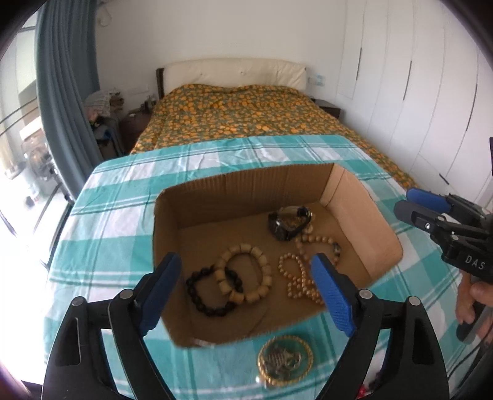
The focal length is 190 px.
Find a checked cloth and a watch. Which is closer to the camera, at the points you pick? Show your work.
Checked cloth: at (117, 191), depth ≈ 37.6 cm
Watch: at (290, 225), depth ≈ 29.3 cm
Compare the depths: 29.3 < 37.6
Answer: watch
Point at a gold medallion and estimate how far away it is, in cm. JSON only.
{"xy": [285, 360], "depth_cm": 16.0}
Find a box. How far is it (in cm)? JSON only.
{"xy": [197, 197], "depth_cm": 26.4}
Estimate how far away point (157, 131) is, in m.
1.306
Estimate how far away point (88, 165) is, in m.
1.209
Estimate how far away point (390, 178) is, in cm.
43.8
